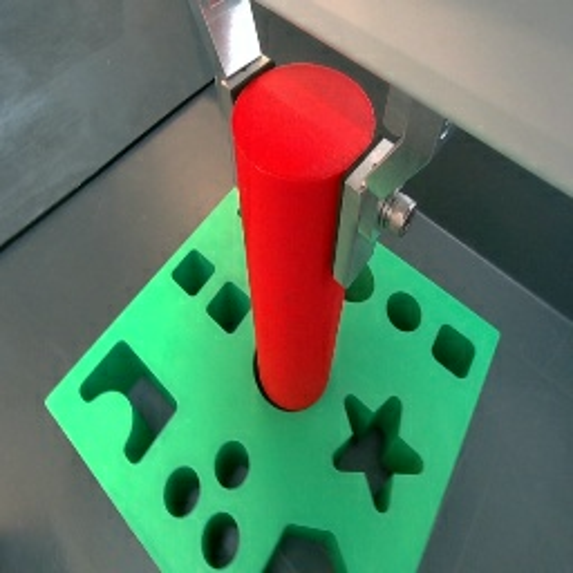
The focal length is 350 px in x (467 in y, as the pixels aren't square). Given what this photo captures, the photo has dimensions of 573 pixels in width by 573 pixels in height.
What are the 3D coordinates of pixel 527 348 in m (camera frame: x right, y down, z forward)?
(0.216, 0.041, 0.302)

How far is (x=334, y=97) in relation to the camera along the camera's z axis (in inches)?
4.82

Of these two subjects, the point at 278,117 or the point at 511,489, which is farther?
the point at 511,489

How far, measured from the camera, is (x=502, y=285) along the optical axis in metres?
0.329

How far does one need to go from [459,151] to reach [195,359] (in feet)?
0.873

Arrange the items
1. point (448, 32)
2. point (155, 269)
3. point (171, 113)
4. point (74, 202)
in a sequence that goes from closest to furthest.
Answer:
point (448, 32) → point (155, 269) → point (74, 202) → point (171, 113)

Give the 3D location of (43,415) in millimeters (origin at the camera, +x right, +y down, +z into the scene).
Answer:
(-187, 77, 274)

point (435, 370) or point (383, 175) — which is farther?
point (435, 370)

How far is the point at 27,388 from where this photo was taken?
0.926ft

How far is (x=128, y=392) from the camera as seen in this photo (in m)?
0.279

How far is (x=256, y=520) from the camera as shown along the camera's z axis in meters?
0.200

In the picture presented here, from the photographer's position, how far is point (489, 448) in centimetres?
26.6

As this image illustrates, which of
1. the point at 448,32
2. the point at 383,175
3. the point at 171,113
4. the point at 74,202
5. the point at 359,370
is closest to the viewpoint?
the point at 448,32

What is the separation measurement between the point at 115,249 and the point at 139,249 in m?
0.024

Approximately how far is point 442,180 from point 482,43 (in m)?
0.304

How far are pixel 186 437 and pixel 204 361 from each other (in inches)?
1.58

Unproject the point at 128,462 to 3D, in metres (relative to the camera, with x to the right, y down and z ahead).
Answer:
(-0.093, 0.081, 0.213)

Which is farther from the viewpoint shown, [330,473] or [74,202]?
[74,202]

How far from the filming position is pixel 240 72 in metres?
0.128

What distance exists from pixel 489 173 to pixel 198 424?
0.945ft

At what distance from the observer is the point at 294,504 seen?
0.204 m

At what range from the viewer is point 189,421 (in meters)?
0.224

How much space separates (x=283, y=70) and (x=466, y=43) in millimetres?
79
